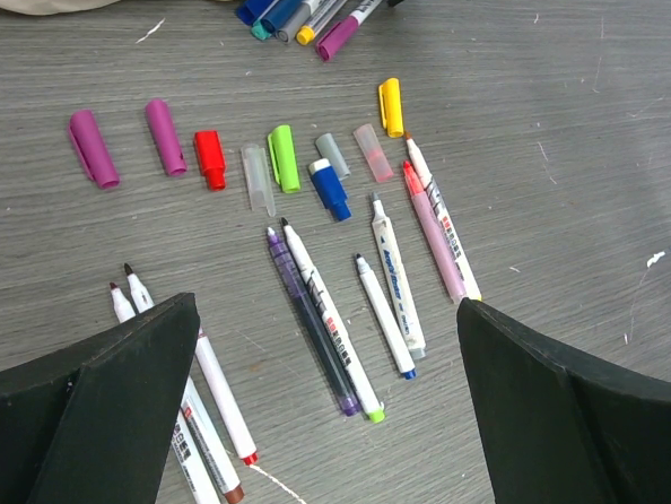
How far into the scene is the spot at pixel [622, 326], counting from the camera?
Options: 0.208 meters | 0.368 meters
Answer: 0.368 meters
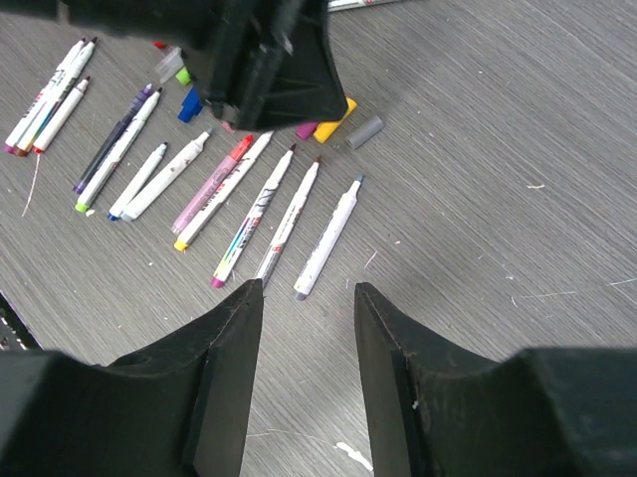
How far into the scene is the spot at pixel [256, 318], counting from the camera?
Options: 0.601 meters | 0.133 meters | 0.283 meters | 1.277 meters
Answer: 0.133 meters
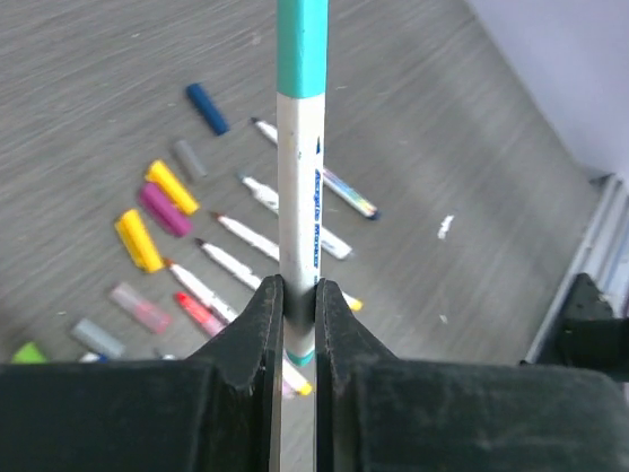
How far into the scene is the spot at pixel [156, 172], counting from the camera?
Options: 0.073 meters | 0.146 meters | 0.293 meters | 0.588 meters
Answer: 0.293 meters
